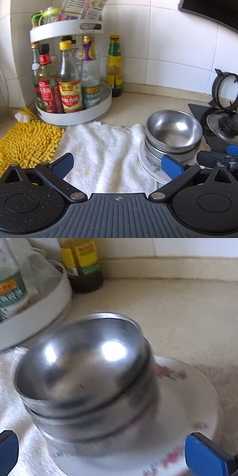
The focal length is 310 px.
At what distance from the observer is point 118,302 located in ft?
1.778

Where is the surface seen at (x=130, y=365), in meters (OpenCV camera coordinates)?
(0.008, 0.006, 0.222)

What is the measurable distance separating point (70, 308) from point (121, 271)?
138 millimetres

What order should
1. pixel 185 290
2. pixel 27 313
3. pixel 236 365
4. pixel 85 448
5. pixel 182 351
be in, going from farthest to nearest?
pixel 185 290 > pixel 27 313 > pixel 182 351 > pixel 236 365 > pixel 85 448

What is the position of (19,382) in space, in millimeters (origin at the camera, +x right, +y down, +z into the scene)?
(-78, 20, 235)

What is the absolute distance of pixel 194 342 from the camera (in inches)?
16.39

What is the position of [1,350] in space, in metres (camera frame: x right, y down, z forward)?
(-0.184, -0.011, 0.459)

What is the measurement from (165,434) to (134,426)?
0.176 ft

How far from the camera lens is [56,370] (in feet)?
0.874

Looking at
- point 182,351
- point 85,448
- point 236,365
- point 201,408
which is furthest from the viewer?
point 182,351

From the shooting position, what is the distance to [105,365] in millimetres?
263

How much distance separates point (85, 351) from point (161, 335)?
191 millimetres

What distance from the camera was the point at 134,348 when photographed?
0.237 meters

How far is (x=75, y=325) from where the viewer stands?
0.906 feet

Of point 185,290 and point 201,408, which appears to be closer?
point 201,408

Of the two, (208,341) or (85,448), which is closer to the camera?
(85,448)

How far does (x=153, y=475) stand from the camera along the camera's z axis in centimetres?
23.7

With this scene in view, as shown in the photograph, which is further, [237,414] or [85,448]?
[237,414]

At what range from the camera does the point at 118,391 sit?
0.685 feet

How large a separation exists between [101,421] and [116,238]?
462 mm

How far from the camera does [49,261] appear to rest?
618 millimetres

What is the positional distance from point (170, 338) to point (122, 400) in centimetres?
23.8

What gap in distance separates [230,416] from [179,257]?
36.0 cm
